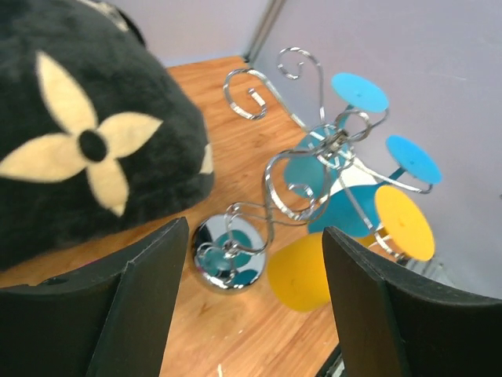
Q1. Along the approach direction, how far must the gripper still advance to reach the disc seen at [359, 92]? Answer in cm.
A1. 25.3 centimeters in the pointing direction.

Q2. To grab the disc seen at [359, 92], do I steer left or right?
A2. Right for the disc seen at [359, 92].

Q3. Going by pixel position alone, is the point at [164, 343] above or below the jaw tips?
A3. The point at [164, 343] appears below the jaw tips in the picture.

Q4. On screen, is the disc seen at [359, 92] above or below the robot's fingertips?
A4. The disc seen at [359, 92] appears above the robot's fingertips in the image.

